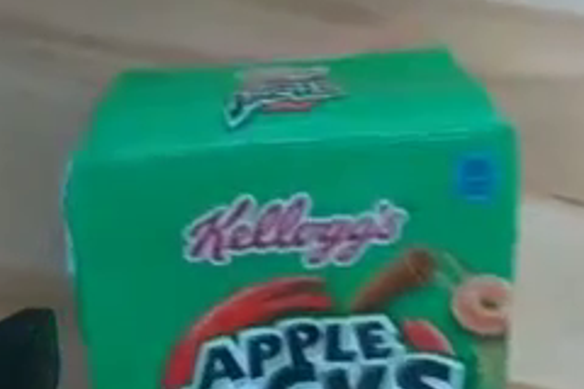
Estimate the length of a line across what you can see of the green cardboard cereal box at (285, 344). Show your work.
Actual span ≈ 7.2 cm
Edges: (88, 344), (504, 344)
Apparent span = 504 - 88 = 416 px
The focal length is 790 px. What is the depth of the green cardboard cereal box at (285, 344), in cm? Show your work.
Distance = focal length * actual span / apparent span = 790 * 7.2 / 416 = 13.7 cm
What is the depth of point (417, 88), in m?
0.136
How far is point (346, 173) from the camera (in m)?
0.126
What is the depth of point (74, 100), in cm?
16.0
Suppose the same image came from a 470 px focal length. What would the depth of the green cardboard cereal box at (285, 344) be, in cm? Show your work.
Distance = focal length * actual span / apparent span = 470 * 7.2 / 416 = 8.1 cm
